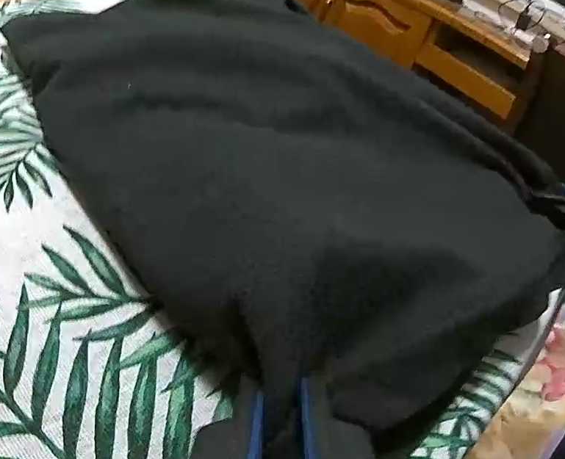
| additional distance the spot at (479, 235) beyond the spot at (242, 314) (centimetres) | 4.4 |
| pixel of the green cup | No green cup in this image |
| range the spot at (152, 367) to the spot at (461, 78) (centimetres) | 120.5 |
| black garment (x, y) | (297, 167) |
